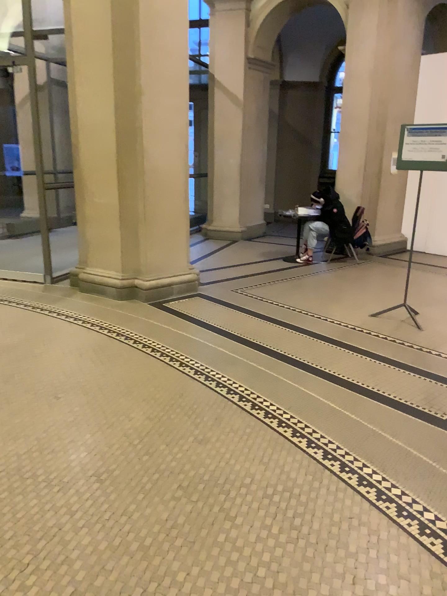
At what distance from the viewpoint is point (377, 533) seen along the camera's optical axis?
206 centimetres

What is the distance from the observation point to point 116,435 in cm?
274

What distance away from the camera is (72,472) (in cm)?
241

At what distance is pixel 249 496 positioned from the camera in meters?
2.28

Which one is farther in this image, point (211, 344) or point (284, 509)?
point (211, 344)

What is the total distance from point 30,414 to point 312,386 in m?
1.81

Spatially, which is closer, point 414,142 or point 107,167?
point 414,142

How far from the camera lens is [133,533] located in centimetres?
203

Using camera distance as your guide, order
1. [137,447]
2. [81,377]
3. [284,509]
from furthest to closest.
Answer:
[81,377] > [137,447] > [284,509]

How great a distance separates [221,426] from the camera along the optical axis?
2859mm

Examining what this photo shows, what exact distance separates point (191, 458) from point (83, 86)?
3976mm

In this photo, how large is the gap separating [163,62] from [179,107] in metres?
0.43

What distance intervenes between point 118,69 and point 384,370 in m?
3.71

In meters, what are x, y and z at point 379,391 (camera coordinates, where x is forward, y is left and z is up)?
(3.31, -1.05, -0.67)

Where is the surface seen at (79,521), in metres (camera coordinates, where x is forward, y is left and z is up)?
(2.09, 0.61, -0.97)

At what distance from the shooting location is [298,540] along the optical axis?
79.4 inches

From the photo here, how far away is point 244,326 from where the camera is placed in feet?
14.9

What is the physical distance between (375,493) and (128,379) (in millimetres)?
1800

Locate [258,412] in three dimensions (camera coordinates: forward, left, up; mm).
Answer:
(3020, -219, -737)

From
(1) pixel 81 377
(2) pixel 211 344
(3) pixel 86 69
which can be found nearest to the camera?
(1) pixel 81 377

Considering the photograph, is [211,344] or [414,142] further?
[414,142]

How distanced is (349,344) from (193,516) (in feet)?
7.77

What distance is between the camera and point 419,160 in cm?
447
